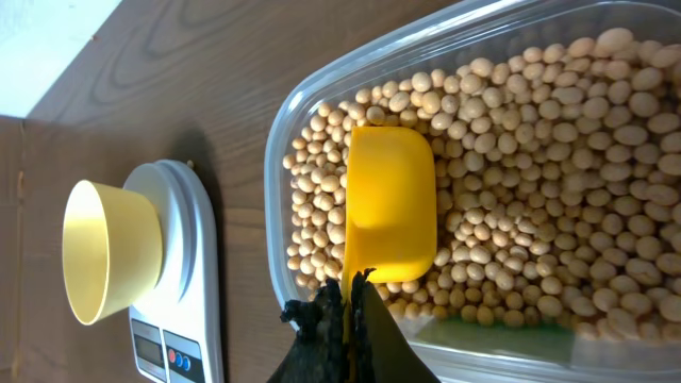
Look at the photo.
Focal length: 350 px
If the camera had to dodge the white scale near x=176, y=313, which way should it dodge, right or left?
right
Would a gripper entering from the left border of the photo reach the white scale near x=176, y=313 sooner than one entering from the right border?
yes
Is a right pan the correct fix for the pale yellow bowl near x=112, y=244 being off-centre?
no
